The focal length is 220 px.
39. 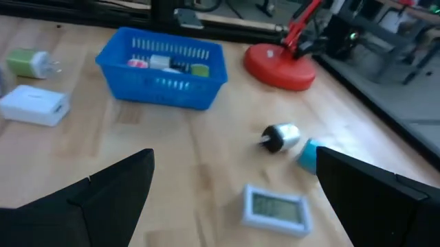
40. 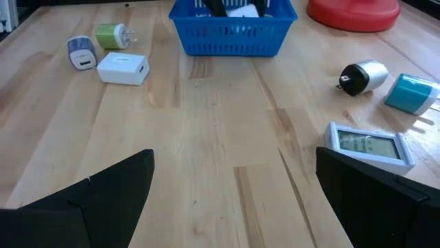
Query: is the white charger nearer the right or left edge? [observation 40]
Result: left
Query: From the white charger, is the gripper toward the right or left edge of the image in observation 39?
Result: right
